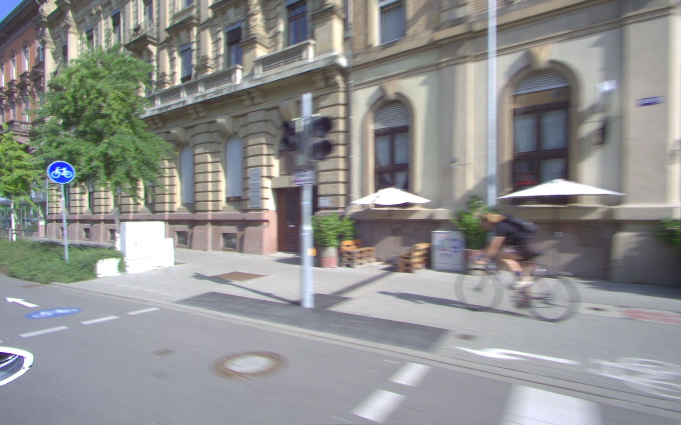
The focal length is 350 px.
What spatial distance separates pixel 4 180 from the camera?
16.6 metres

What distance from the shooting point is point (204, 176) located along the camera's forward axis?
15565mm

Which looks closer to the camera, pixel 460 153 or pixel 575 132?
pixel 575 132

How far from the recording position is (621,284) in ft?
24.4

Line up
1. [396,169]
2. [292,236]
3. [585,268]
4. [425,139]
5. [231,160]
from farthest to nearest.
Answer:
[231,160] > [292,236] > [396,169] > [425,139] > [585,268]

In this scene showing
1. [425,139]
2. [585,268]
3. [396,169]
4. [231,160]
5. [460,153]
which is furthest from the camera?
[231,160]

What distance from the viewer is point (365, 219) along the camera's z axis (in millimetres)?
11201

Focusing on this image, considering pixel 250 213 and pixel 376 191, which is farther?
pixel 250 213

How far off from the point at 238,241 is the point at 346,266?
240 inches

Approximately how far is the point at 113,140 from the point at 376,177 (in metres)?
8.31

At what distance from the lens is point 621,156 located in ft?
25.6

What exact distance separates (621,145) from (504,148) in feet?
7.89

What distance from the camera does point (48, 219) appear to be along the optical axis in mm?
26881

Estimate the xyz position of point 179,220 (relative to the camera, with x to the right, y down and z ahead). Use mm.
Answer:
(-7897, 90, 17008)

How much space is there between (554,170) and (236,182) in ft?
38.9

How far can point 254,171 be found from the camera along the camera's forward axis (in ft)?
45.3

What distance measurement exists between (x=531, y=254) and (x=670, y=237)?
4562 mm

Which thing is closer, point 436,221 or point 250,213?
point 436,221

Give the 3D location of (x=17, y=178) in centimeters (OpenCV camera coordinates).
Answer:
(-1584, -191, 1703)

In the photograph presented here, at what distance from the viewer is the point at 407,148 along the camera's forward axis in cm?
1097

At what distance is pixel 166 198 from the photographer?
17219mm

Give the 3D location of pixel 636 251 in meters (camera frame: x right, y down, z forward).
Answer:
(6.33, 0.67, 7.47)

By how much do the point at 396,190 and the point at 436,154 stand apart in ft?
5.03
